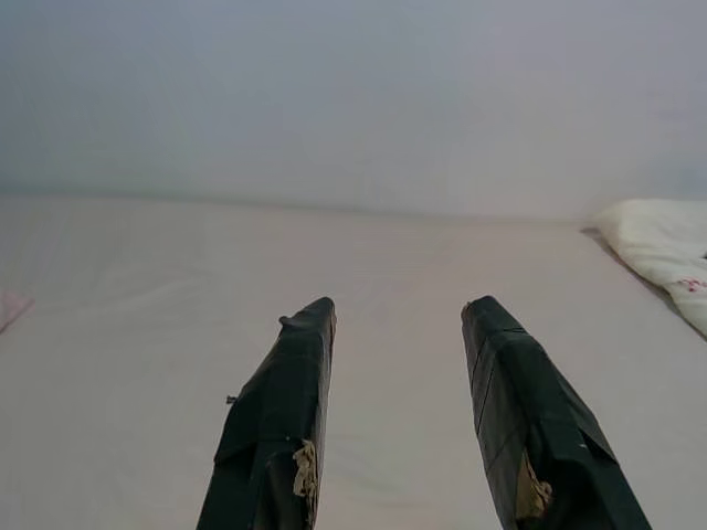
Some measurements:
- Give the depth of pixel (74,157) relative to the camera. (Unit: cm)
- 82.9 cm
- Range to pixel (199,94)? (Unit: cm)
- 77.4 cm
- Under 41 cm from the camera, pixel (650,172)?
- no
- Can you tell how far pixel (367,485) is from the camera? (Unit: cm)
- 41.8 cm
